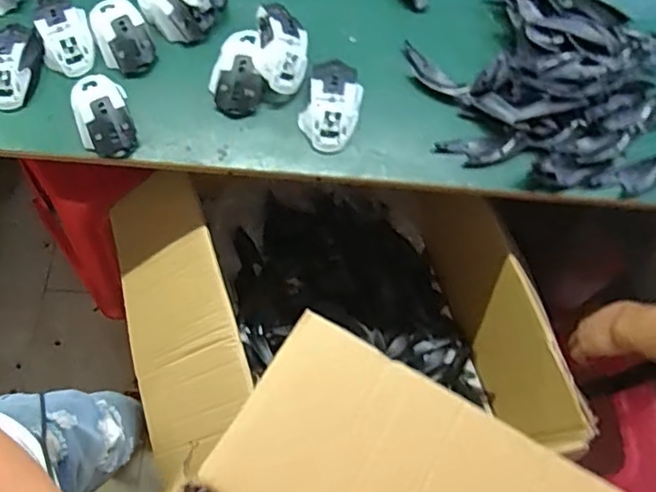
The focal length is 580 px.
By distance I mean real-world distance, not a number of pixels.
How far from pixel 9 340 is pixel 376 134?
1.06 metres

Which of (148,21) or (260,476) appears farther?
(148,21)

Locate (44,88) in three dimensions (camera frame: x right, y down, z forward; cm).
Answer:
(-36.0, -20.1, 68.1)

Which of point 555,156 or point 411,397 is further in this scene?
point 555,156

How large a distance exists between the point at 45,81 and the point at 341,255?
54.0 centimetres

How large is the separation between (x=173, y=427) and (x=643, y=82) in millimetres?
707

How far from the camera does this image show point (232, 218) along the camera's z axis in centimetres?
96.2

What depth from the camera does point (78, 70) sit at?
0.70 metres

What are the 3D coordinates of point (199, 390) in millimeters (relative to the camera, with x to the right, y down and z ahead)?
(-165, 185, 714)

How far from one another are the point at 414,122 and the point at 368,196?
28.3cm

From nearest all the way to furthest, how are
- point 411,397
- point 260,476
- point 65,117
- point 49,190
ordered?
point 260,476, point 411,397, point 65,117, point 49,190

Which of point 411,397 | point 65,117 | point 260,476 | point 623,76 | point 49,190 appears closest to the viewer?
point 260,476

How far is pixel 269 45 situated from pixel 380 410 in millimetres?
442

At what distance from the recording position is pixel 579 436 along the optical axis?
2.403ft

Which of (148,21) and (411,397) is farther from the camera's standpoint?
(148,21)

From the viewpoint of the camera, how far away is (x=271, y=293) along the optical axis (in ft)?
3.17

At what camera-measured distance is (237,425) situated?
1.559ft

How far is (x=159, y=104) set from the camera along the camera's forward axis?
710 mm

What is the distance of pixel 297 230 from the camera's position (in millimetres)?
995

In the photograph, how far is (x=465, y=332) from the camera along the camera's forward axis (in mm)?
960

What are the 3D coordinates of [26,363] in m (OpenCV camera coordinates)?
(-0.715, 0.279, 1.251)

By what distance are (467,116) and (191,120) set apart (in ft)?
1.11

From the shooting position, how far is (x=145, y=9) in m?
0.72
